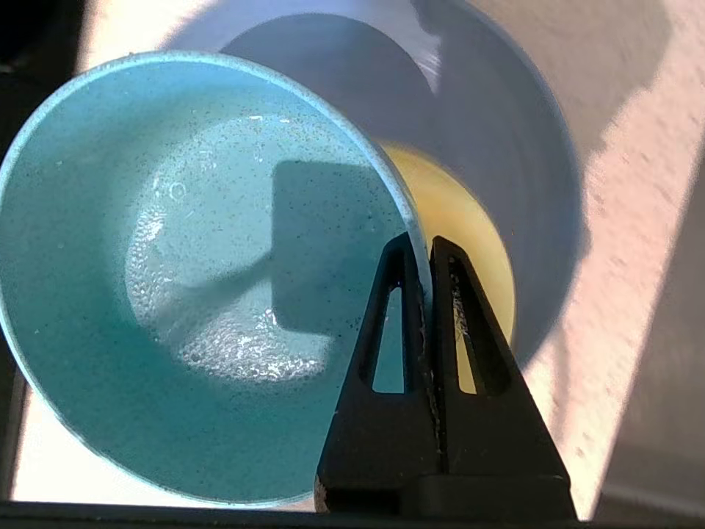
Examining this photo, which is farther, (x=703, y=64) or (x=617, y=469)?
(x=617, y=469)

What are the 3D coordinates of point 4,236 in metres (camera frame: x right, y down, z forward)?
(-0.095, -0.008, 0.134)

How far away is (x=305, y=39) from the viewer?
213 mm

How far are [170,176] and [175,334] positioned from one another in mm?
54

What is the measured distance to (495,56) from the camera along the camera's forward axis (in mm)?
199

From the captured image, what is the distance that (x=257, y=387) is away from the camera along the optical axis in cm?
16.5

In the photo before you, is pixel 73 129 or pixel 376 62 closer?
pixel 73 129

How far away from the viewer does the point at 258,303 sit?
166mm

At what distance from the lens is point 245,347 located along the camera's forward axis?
0.168 metres

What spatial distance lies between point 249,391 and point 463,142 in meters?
0.138

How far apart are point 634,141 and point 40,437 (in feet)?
1.043

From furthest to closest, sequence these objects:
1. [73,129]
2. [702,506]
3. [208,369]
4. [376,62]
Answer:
1. [702,506]
2. [376,62]
3. [208,369]
4. [73,129]

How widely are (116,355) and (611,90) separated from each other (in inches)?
9.07

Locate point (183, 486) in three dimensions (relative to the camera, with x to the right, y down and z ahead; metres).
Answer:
(-0.048, 0.063, 0.137)

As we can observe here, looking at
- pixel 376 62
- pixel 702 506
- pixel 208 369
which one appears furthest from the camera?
pixel 702 506

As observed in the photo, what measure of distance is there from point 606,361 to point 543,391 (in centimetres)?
3.4

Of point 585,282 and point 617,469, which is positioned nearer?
point 585,282

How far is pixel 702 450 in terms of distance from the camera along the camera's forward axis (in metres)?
0.446

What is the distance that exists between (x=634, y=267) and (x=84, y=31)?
10.71 inches

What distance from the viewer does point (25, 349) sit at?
0.450 ft

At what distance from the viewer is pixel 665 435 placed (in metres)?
0.449

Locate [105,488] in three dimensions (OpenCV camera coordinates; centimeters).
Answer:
(-12.2, 11.1, 23.8)

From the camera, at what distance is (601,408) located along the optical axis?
22.5 centimetres
